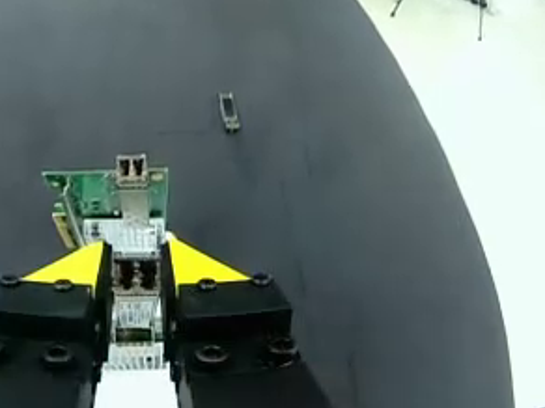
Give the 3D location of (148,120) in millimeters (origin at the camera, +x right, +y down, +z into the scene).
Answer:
(-128, -86, 387)

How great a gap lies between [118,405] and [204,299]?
225mm

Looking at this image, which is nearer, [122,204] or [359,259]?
[122,204]

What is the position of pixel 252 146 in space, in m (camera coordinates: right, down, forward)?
(-0.020, -0.058, 0.397)

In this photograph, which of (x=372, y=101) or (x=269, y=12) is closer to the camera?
(x=372, y=101)

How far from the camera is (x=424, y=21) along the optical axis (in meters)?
2.16

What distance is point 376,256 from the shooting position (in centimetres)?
36.1

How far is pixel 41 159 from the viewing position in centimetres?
33.5

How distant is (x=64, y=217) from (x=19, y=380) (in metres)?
0.15

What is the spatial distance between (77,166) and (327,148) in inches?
10.01

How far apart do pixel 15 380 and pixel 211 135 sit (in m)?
0.35

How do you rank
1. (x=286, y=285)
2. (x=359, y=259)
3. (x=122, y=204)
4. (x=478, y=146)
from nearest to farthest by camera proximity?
(x=122, y=204) → (x=286, y=285) → (x=359, y=259) → (x=478, y=146)

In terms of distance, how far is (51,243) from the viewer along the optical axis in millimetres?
299

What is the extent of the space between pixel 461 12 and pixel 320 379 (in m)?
2.84

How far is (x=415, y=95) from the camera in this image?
1.601 ft

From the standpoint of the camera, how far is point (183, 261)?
10.3 cm

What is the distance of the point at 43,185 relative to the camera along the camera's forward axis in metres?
0.32

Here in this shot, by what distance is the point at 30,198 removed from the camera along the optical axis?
0.31 meters

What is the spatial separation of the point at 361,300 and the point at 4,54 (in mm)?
500

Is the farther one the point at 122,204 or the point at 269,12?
the point at 269,12

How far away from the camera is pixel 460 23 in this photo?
7.447 ft

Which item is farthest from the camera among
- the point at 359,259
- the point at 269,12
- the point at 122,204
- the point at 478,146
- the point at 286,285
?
the point at 478,146

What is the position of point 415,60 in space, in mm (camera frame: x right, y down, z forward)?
(793, -684, 1905)
